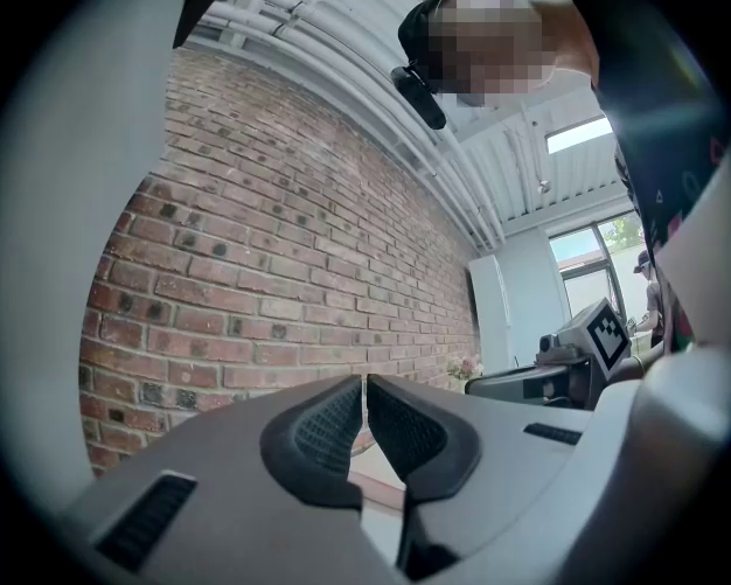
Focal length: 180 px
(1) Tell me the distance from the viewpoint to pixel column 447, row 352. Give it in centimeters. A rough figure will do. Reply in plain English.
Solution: It's roughly 113 cm from the lens.
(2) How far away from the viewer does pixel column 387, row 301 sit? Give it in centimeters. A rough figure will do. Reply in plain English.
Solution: Roughly 78 cm.
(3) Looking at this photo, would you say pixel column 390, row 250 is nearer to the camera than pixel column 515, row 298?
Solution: Yep
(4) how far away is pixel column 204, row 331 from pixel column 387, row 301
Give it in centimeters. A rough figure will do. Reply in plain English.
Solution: Just about 65 cm.
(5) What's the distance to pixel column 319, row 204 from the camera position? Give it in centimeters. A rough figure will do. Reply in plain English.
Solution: Looks like 63 cm.
